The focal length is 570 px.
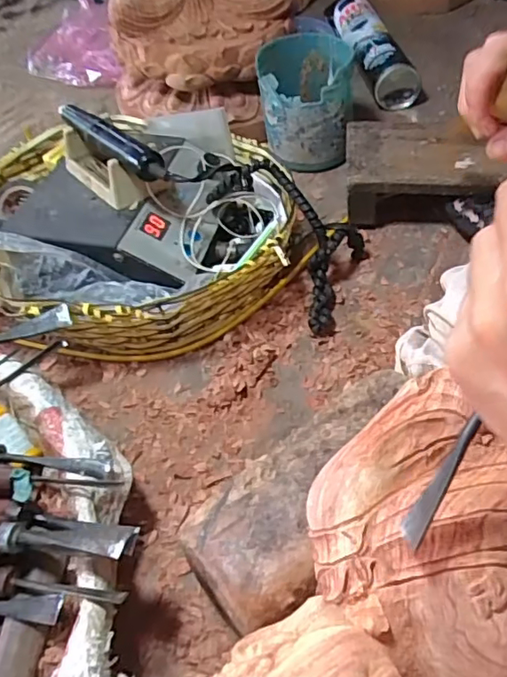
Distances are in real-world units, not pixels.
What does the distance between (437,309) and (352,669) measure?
26.3cm

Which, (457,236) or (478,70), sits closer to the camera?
(478,70)

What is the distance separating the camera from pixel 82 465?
0.37 m

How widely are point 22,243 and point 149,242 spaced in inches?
3.82

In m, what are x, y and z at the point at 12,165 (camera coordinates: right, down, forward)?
(-0.243, -0.179, 0.600)

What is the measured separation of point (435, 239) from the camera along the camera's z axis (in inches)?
22.57

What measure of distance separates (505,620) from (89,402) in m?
0.35

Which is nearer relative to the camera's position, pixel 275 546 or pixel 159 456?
pixel 275 546

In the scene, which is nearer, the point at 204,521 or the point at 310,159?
the point at 204,521

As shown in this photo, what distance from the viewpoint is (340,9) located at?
793 mm

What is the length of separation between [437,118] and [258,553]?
631 millimetres

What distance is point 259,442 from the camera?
0.45 meters

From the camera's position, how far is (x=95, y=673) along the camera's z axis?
31.1 cm

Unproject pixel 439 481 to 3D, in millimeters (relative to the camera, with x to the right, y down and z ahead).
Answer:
(73, 55, 223)

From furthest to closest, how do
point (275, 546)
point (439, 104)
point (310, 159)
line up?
point (439, 104), point (310, 159), point (275, 546)

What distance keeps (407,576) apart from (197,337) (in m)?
0.30

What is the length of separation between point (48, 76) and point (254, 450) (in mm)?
653

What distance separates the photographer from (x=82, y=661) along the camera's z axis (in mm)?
312

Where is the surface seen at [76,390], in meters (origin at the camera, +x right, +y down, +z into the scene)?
(-0.141, 0.040, 0.495)

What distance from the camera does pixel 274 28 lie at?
62.6cm

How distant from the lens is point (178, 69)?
0.61 metres

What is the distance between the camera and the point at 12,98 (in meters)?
0.79

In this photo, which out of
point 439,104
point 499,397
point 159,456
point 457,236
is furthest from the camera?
point 439,104
